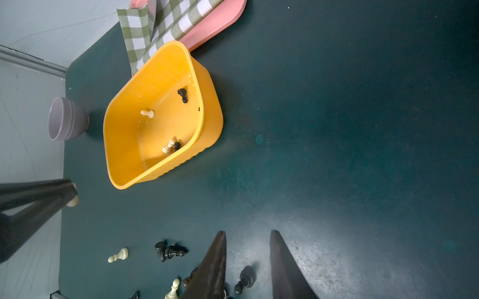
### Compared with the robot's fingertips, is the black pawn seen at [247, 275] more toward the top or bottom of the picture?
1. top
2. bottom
2.

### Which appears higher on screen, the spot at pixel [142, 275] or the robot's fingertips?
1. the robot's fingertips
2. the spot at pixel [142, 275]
1.

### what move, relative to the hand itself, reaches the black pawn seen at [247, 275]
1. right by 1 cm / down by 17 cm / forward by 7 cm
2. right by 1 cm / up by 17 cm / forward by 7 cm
1.

